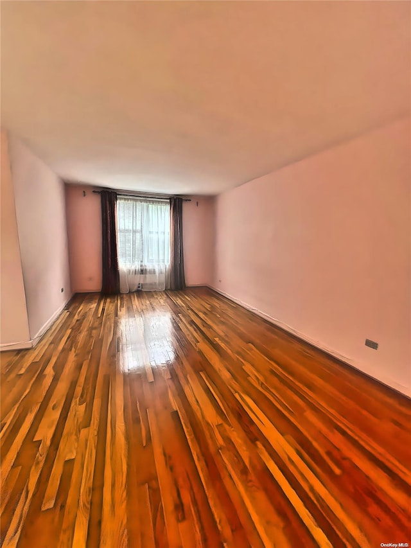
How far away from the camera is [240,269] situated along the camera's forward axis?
4.48 meters

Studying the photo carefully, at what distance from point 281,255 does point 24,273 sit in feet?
10.7

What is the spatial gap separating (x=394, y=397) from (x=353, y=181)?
202cm

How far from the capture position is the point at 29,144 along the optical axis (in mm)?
2469

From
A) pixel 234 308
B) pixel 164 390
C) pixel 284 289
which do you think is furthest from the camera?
pixel 234 308

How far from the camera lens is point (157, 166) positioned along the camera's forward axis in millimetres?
3135

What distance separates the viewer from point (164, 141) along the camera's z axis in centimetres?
231

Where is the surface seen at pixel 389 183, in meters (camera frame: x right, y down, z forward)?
(1.63, -0.80, 1.97)

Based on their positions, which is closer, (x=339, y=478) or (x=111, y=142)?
(x=339, y=478)

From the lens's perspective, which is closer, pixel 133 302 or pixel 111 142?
pixel 111 142

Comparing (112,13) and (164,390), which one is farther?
(164,390)

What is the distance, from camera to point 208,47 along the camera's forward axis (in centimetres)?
119

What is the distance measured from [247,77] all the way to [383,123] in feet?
4.56

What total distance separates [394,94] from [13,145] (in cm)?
338

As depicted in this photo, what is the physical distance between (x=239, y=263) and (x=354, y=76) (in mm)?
3314

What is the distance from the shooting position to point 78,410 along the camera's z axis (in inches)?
66.9

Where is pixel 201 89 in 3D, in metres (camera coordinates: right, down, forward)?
(-0.02, -1.26, 1.52)

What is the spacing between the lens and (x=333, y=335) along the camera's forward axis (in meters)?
2.52

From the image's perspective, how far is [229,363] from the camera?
2.34 m

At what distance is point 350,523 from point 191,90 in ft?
8.53

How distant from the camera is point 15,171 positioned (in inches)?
92.0

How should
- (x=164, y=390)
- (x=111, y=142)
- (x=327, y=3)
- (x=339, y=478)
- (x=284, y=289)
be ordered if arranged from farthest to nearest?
(x=284, y=289) > (x=111, y=142) > (x=164, y=390) > (x=339, y=478) > (x=327, y=3)

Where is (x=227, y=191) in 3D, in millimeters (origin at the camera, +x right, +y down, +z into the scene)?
(479, -1792, 4805)
